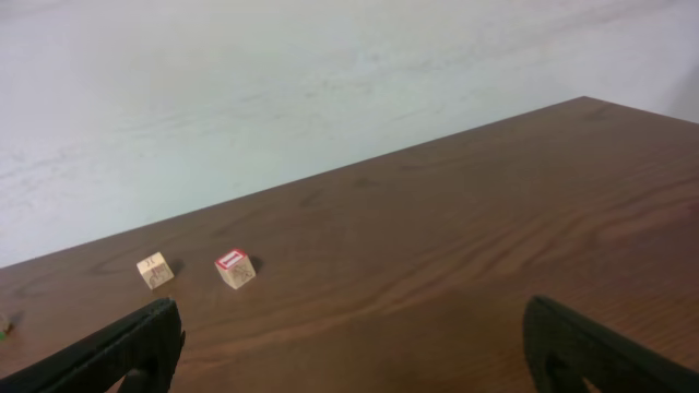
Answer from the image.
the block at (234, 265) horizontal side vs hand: Left
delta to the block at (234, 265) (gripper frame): 12.8 cm left, then 16.7 cm down, then 25.6 cm forward
